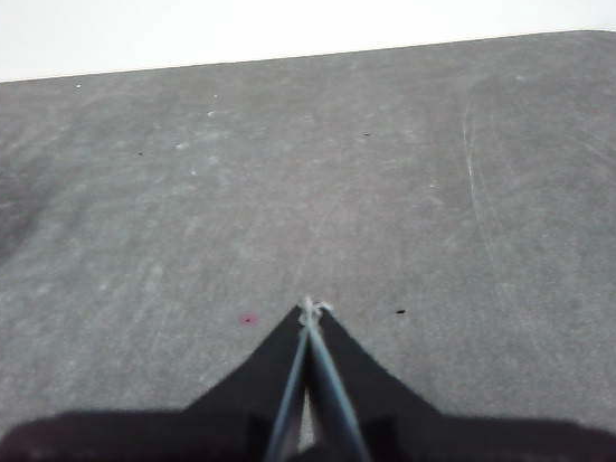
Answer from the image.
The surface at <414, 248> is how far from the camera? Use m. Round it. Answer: About 0.33 m from the camera.
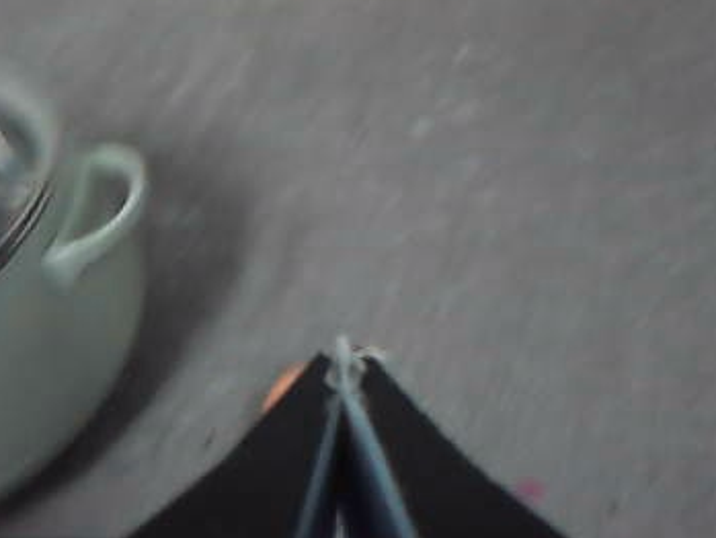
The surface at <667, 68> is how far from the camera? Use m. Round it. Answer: About 0.60 m from the camera.
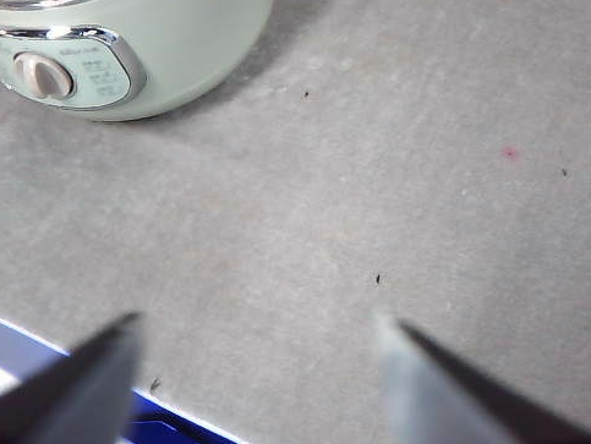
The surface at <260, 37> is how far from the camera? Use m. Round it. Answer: About 0.47 m from the camera.
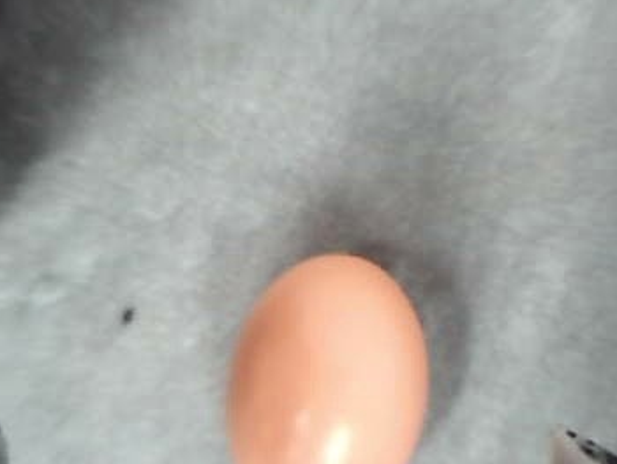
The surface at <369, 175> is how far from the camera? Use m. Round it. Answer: About 0.20 m from the camera.
